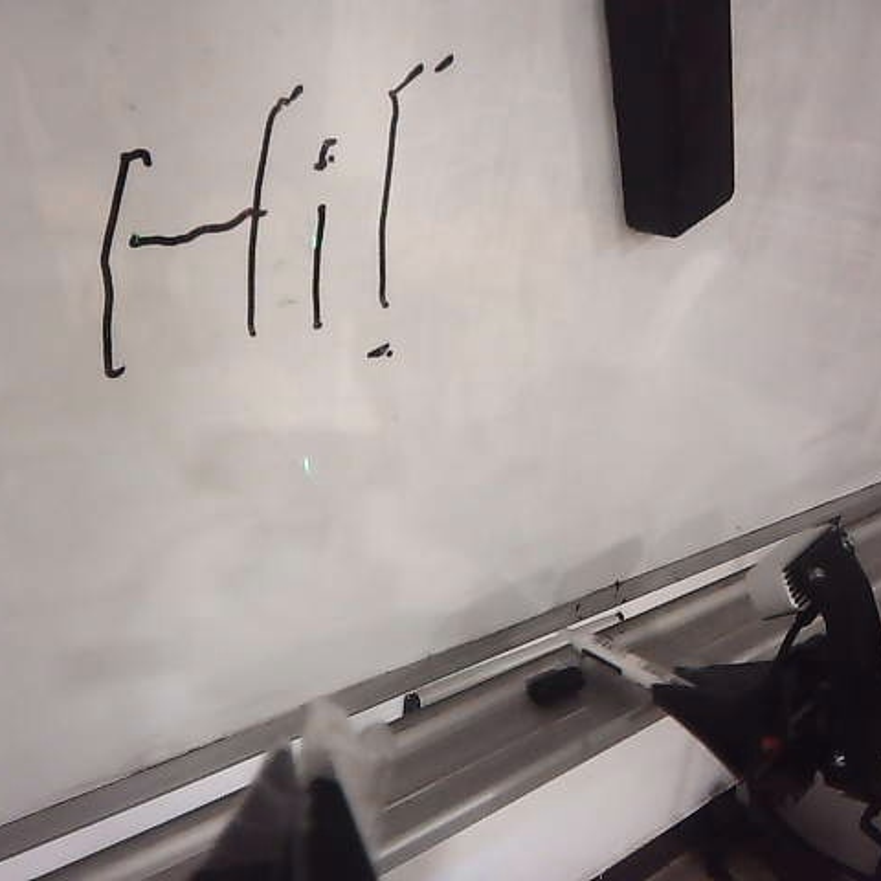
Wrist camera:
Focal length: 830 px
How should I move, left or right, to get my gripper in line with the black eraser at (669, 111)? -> right
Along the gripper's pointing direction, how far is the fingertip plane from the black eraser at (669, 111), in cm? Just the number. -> 33
